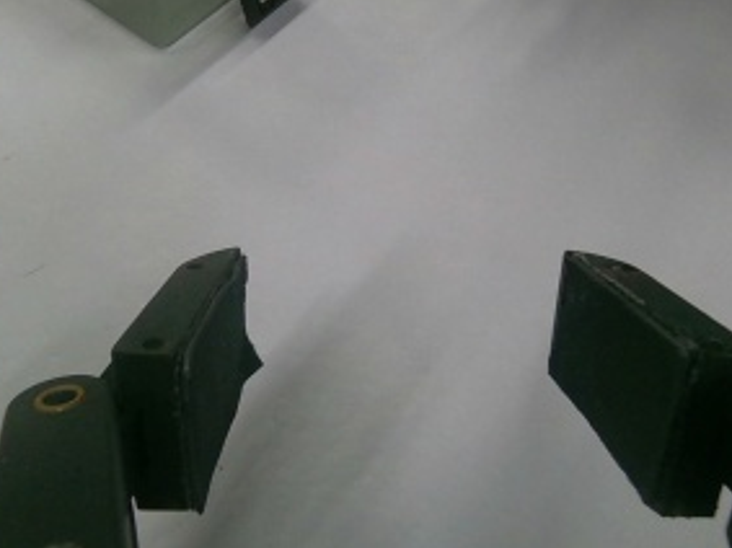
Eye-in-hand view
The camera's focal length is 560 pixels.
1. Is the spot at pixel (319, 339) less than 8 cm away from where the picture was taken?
no
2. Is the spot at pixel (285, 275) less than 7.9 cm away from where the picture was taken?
no
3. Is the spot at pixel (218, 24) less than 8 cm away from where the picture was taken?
no
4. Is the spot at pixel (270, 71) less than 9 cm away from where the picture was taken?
no
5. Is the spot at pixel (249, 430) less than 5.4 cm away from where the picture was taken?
no
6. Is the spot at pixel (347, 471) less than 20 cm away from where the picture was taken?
yes
